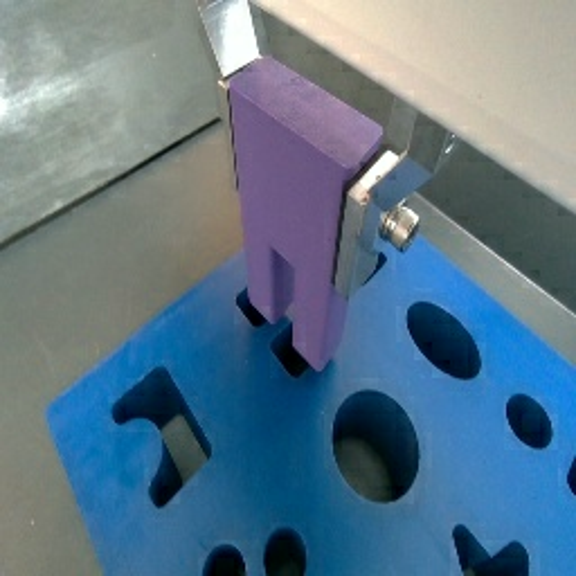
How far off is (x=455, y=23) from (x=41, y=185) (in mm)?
346

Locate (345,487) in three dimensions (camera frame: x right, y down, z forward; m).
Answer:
(0.030, 0.070, 0.163)

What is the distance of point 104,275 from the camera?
0.934 ft

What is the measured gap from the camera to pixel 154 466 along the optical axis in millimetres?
166

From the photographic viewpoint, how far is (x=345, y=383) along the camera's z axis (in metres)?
0.188

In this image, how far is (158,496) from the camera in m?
0.171

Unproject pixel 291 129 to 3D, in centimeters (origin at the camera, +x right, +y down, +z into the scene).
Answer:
(0.3, -3.8, 11.1)

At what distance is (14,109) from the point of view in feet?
0.984

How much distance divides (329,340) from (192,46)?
12.80 inches

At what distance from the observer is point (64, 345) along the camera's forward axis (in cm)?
25.3

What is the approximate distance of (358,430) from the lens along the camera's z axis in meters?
0.216

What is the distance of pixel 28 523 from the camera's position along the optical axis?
0.650 feet

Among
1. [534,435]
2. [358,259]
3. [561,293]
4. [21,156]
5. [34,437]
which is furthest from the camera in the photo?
[21,156]

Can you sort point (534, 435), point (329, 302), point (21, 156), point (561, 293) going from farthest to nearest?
point (21, 156)
point (561, 293)
point (534, 435)
point (329, 302)

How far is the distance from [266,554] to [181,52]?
1.203ft

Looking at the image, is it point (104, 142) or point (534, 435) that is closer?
point (534, 435)

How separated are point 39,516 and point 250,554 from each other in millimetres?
136

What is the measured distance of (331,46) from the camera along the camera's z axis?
85mm

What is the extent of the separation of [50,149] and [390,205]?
0.325 m

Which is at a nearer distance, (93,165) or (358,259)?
(358,259)

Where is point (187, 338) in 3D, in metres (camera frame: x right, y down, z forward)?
(-0.053, 0.022, 0.200)

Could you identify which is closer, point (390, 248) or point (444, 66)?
point (444, 66)

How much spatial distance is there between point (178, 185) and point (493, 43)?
31.2 centimetres
